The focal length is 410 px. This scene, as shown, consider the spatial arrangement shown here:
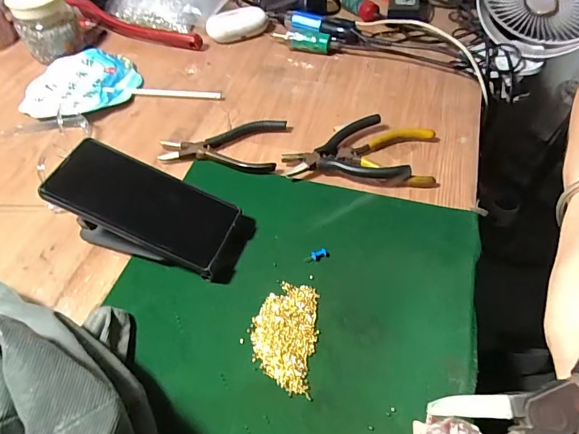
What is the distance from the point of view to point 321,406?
298 millimetres

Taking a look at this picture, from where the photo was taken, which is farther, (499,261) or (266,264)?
(499,261)

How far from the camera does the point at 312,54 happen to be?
1.922 ft

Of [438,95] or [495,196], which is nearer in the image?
[438,95]

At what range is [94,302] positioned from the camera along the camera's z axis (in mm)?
364

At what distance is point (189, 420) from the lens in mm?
296

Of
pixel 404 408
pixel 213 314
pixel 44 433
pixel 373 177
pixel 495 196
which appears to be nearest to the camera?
pixel 44 433

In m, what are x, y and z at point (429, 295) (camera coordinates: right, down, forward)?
(0.119, 0.067, 0.344)

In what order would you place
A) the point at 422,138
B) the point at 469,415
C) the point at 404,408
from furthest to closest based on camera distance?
the point at 422,138, the point at 404,408, the point at 469,415

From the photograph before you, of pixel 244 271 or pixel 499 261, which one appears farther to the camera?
pixel 499 261

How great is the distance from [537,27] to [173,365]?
0.579m

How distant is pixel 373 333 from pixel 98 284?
0.822 ft

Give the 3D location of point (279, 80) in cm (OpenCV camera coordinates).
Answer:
(-1.4, -18.3, 55.1)

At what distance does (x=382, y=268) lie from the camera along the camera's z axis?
0.367 meters

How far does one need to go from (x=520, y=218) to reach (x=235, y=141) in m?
1.062

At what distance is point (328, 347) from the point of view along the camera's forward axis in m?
0.322

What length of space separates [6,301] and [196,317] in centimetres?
14.6

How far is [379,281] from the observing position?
35.8cm

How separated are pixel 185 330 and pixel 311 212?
16.4cm

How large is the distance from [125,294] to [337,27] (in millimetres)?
452

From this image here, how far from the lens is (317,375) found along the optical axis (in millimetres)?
310

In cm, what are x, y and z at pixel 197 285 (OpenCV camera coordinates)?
(-8.3, 6.2, 36.5)

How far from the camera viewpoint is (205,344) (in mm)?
332
